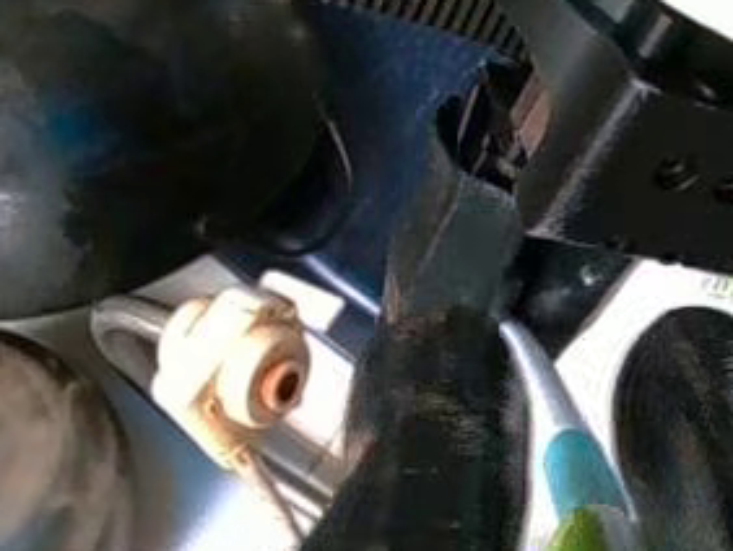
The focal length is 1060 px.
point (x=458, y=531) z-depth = 2.6in
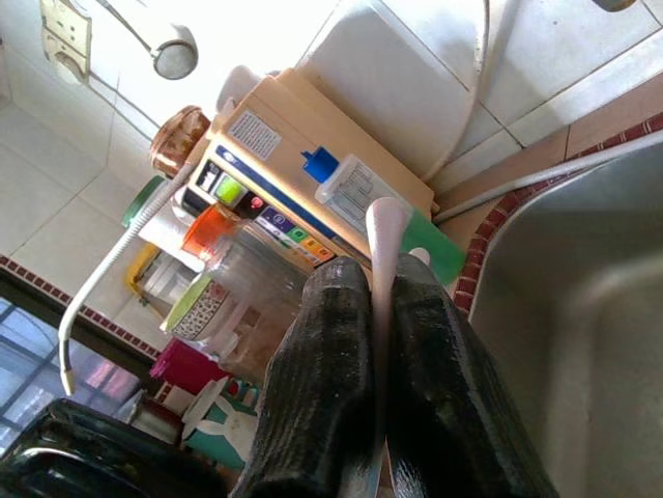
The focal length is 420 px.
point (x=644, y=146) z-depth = 13.3in
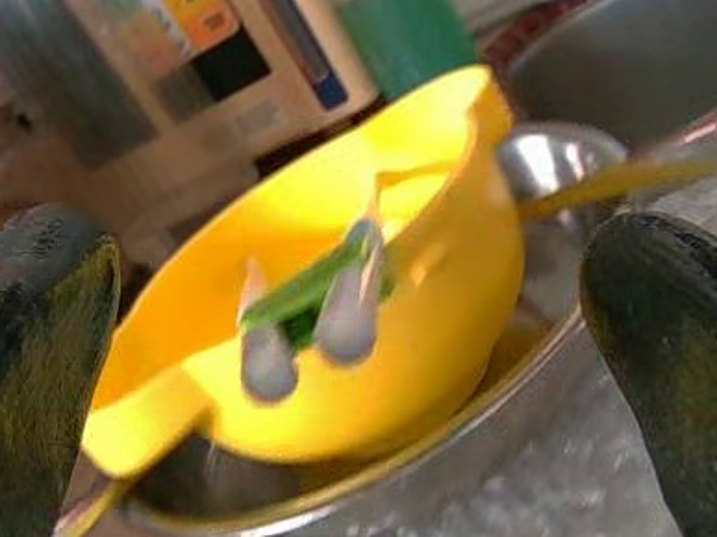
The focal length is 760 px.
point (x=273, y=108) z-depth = 17.2in
